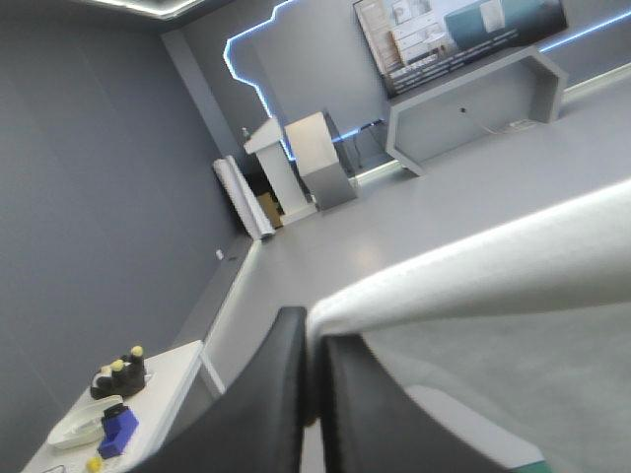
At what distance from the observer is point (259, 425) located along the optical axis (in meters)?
0.069

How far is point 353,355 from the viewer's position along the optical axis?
0.091 meters

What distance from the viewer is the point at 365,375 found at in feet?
0.276

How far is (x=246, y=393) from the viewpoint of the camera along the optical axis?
0.079 metres

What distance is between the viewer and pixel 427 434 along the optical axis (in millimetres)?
68

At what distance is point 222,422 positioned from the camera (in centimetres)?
7.1

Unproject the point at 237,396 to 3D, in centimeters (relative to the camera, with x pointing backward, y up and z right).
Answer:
(-7.9, -3.0, -1.2)

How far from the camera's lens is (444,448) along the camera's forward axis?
0.063 metres

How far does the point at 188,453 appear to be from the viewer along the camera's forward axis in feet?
0.203

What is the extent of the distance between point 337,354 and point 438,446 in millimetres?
30

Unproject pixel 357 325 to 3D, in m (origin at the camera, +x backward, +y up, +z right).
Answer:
(-0.104, -0.024, 0.010)

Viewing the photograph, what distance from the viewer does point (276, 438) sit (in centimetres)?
6.6

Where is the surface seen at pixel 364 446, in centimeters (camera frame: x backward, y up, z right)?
(-6.3, -3.0, 0.7)
